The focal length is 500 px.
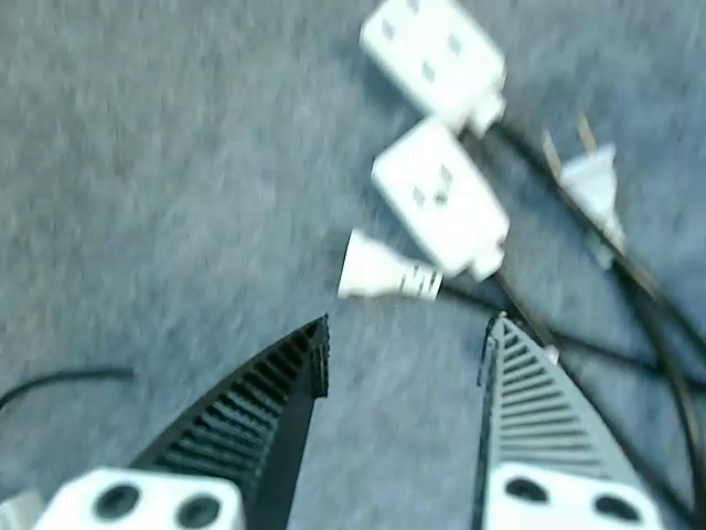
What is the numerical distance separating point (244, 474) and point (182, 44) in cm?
19.5

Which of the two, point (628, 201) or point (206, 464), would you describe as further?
point (628, 201)

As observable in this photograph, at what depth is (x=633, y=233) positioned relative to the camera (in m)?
0.19

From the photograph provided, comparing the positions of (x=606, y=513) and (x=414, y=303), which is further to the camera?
(x=414, y=303)

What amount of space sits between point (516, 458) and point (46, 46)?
0.866 feet

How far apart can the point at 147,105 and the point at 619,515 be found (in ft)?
0.74

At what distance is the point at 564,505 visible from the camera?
0.07 metres

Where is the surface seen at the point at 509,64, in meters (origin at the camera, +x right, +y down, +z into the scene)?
(0.060, -0.078, 0.193)

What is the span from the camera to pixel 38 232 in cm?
24.0

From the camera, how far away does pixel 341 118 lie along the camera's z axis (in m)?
0.20

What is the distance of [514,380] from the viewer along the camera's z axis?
0.335 ft

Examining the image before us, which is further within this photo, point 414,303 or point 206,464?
point 414,303

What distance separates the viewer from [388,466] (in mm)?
206

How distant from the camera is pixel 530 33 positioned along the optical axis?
0.625ft

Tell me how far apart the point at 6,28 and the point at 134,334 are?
6.29 inches

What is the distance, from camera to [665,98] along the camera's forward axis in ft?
0.59

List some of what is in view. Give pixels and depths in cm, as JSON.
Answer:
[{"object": "plug", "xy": [387, 276], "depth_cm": 19.5}]

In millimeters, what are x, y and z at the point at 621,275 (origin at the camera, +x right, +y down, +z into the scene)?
(100, 3, 185)
